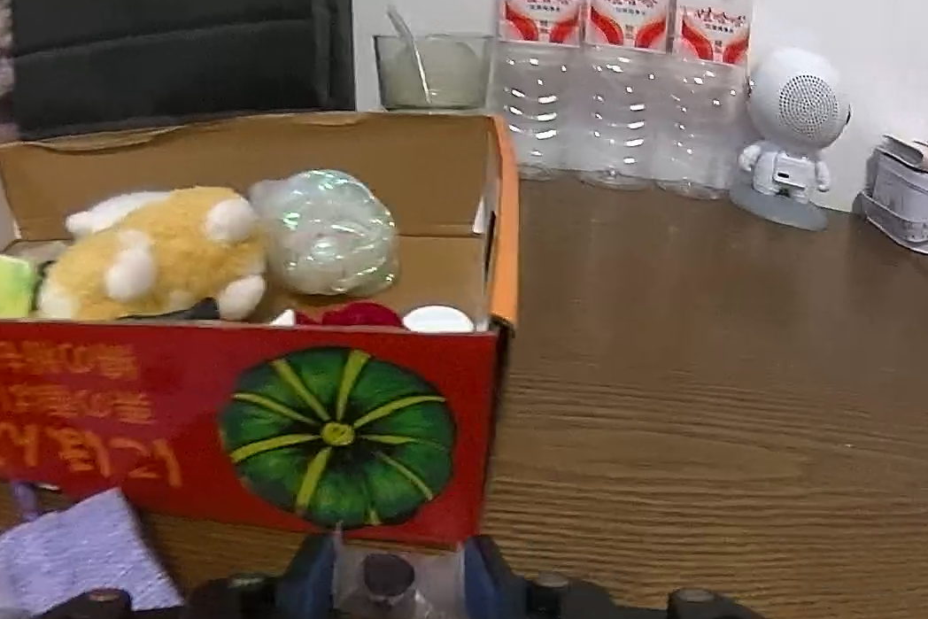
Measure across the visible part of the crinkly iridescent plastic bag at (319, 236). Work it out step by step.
Physical span ≈ 5.6 cm
Endpoints: (269, 249), (393, 219)
Apparent span = √((393 - 269)² + (249 - 219)²) = 128 px
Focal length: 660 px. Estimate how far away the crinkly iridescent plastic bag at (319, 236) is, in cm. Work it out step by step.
Depth = focal length × physical span / apparent span = 660 × 5.6 / 128 = 28.9 cm
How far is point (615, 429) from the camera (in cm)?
22.4
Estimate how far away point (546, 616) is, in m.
0.096
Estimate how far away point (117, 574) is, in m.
0.152
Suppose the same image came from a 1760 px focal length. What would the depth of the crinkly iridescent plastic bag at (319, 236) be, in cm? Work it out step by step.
Depth = focal length × physical span / apparent span = 1760 × 5.6 / 128 = 77.0 cm
